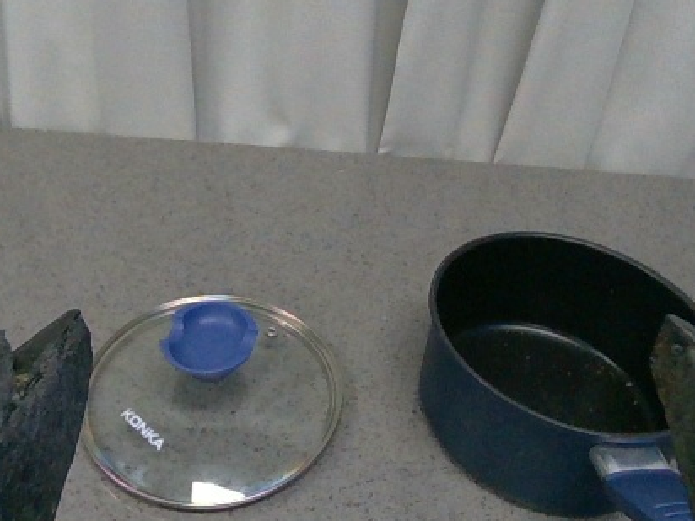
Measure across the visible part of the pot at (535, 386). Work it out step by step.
True size: about 16.4 cm
Edges: (544, 511), (663, 280)
Size in pixels = sqrt((663 - 544)^2 + (511 - 280)^2) = 260 px
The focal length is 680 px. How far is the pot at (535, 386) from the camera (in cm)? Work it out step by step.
Distance from the camera = focal length * true size / size in pixels = 680 * 16.4 / 260 = 42.9 cm
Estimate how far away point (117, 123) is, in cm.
72.7
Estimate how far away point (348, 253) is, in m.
0.582
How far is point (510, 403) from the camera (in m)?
0.341
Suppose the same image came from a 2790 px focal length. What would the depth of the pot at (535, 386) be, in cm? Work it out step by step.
Distance from the camera = focal length * true size / size in pixels = 2790 * 16.4 / 260 = 176.0 cm
